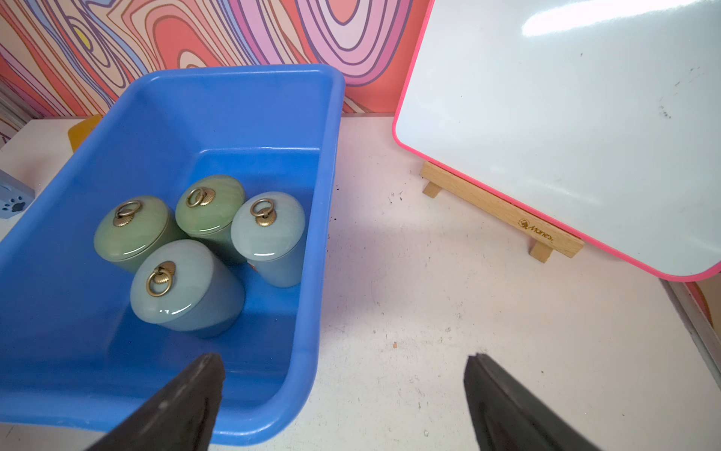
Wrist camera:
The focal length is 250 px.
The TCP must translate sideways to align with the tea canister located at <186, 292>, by 155 mm to the left.
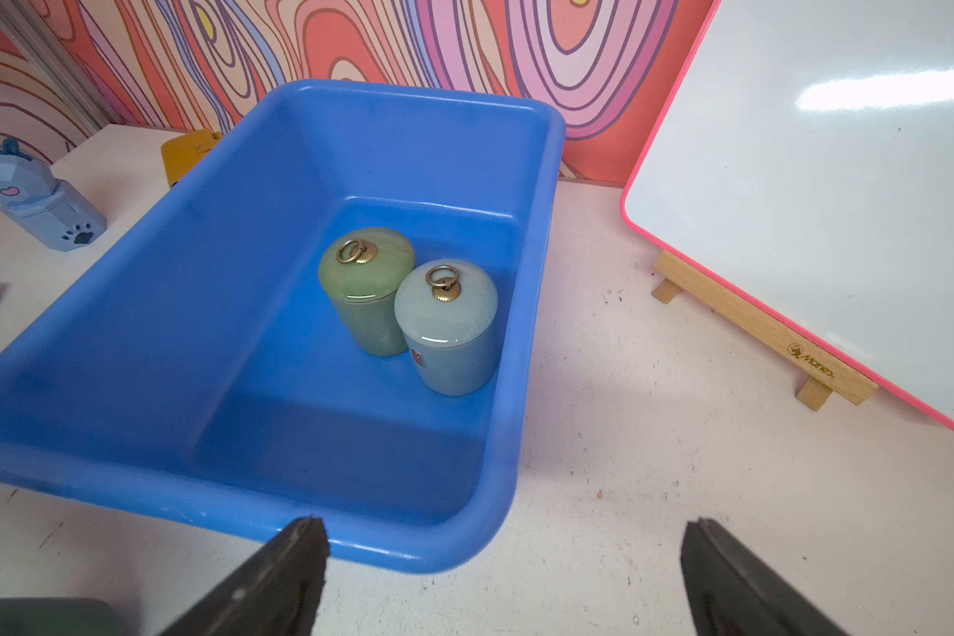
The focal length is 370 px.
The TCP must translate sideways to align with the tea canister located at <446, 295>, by 52 mm to the left.
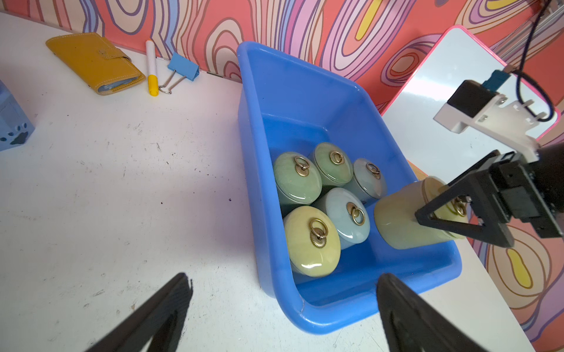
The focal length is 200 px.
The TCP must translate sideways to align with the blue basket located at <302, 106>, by 46 mm to the right.
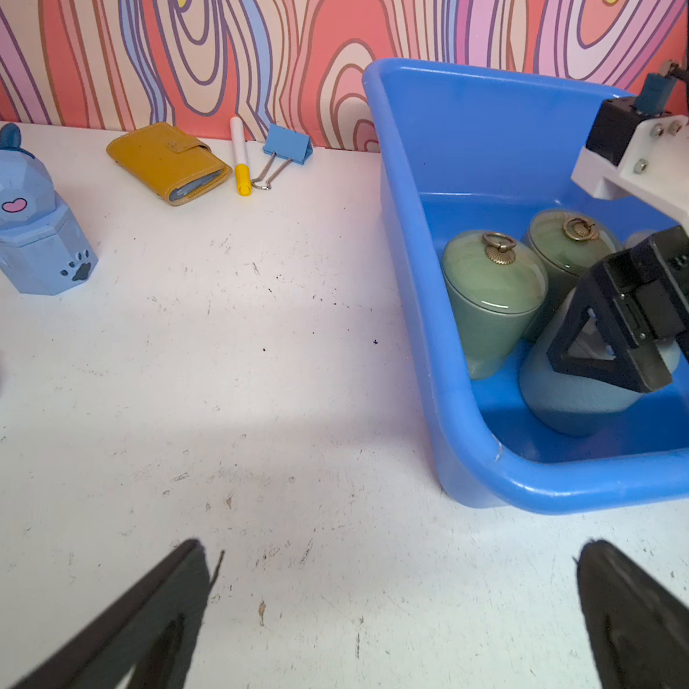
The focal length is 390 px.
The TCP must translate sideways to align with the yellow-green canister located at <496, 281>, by 71 mm to the right.
